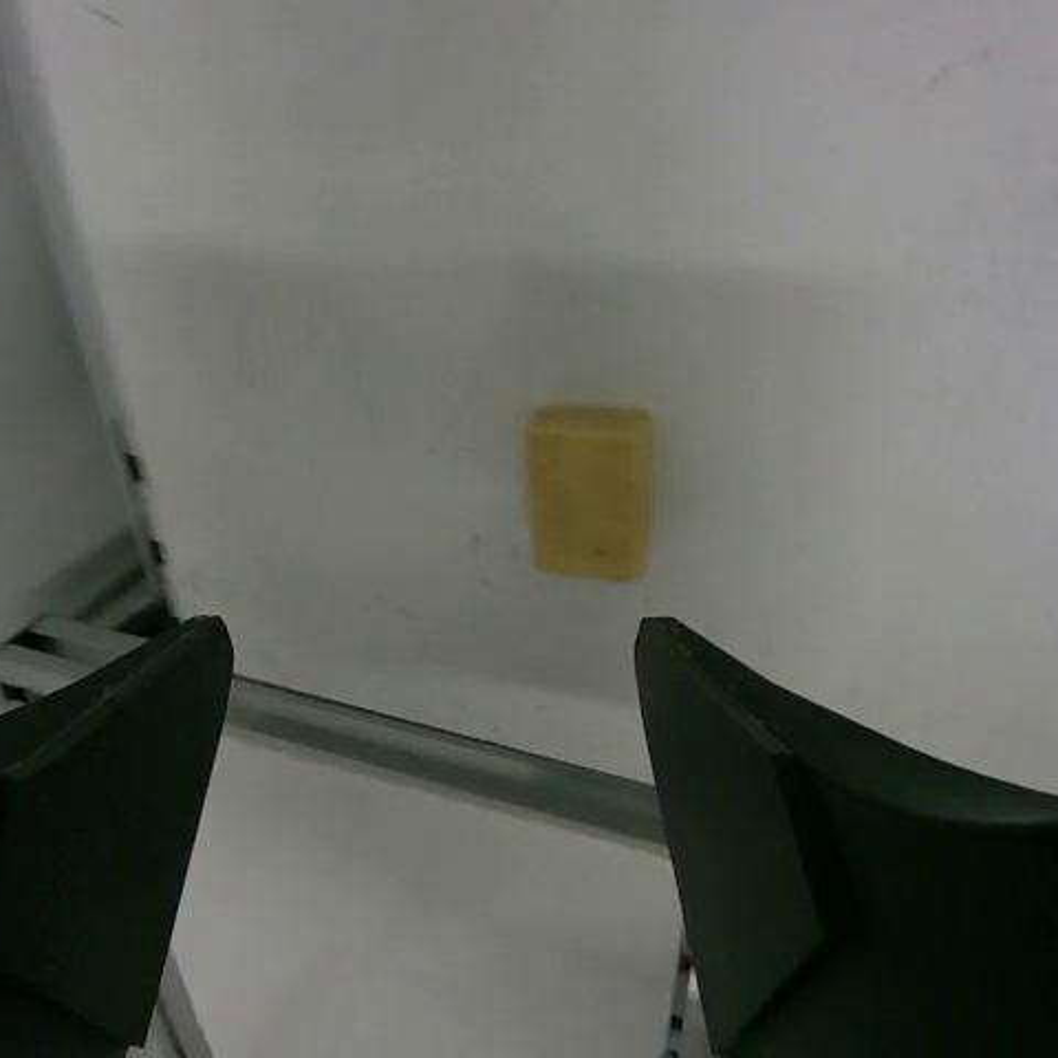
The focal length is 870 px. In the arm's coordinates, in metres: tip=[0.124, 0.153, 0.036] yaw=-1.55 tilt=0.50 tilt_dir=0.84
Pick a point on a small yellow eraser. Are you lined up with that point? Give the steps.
Small yellow eraser: pixel (587, 452)
Spot straight below the gripper: (516, 511)
Offset right in the image ~ 0.017 m
Offset up in the image ~ 0.023 m
Image right, in the arm's axes = (cos(yaw), sin(yaw)) = (cos(-1.55), sin(-1.55)) = (0.021, -1.000)
Image up, in the arm's axes = (-sin(yaw), cos(yaw)) = (1.000, 0.021)
Move = offset right * image right + offset up * image up = 0.017 * (0.021, -1.000) + 0.023 * (1.000, 0.021) = (0.023, -0.017) m
New position = tip + move = (0.124, 0.153) + (0.023, -0.017) = (0.147, 0.136) m
Length of the move = sqrt(0.023**2 + (-0.017)**2) = 0.029 m
Lined up (within 0.02 m)? 0.029 >= 0.02, so no
